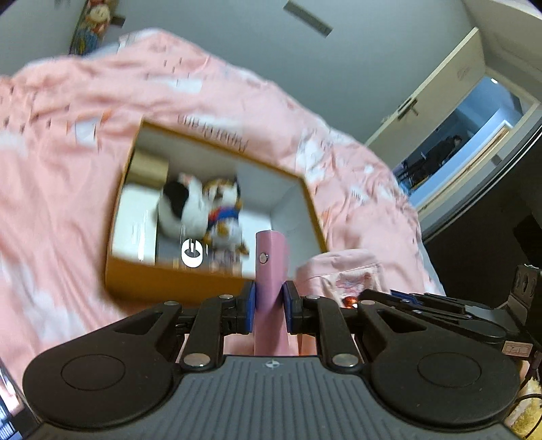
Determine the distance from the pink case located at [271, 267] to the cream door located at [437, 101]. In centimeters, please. approximately 244.4 cm
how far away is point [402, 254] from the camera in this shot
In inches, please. approximately 17.2 in
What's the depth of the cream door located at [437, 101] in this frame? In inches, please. approximately 67.2 in
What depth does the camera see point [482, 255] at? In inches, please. approximately 57.9 in
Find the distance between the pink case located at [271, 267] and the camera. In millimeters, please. approximately 148 mm
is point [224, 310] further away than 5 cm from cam yes
